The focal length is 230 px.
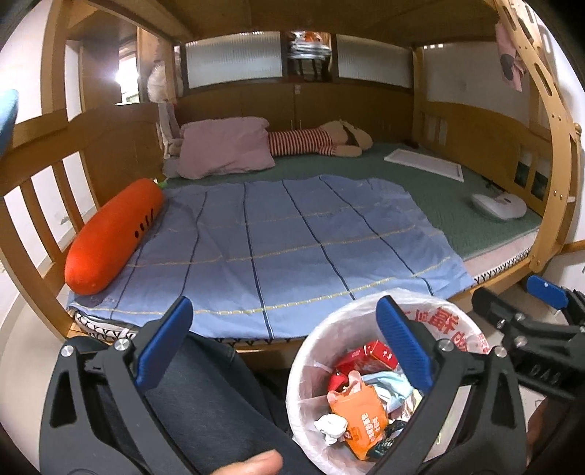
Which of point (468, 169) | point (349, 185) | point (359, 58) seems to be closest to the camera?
point (349, 185)

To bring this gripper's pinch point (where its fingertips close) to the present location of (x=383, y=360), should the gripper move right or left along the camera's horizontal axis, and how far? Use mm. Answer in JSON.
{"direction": "right", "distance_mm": 147}

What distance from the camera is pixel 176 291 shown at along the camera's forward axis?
42.7cm

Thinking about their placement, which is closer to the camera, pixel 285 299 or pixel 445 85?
pixel 285 299

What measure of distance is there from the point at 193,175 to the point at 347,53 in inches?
58.11

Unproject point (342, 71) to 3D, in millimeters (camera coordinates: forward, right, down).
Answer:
(1353, 451, -1259)

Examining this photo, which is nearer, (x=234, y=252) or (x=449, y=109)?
(x=234, y=252)

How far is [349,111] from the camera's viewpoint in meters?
1.50

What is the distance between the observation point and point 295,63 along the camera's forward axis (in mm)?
1395

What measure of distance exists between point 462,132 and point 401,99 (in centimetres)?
64.0

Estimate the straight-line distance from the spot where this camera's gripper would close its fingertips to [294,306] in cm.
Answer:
27.9

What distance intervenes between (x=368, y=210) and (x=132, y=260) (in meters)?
0.71

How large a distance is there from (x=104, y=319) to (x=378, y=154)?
1.53m

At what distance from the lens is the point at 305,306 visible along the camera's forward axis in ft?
1.28

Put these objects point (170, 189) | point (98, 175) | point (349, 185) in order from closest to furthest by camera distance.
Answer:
point (98, 175), point (349, 185), point (170, 189)

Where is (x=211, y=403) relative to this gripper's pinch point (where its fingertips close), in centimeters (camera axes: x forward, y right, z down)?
(5.6, -7.8, 15.0)

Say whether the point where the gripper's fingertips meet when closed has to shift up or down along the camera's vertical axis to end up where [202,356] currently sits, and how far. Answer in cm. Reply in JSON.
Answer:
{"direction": "down", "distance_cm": 12.4}

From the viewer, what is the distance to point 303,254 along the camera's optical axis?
1.695ft

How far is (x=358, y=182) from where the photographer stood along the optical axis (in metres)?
0.84

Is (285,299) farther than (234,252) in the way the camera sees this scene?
No

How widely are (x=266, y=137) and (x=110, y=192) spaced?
883 millimetres

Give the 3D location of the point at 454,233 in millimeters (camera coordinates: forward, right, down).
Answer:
(543, 525, -5)

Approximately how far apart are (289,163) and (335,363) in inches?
39.90

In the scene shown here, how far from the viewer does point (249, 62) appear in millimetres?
1288

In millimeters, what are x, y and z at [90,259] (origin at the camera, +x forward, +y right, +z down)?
(367, -435, 54)

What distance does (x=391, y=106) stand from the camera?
1489mm

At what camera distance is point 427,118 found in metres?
1.38
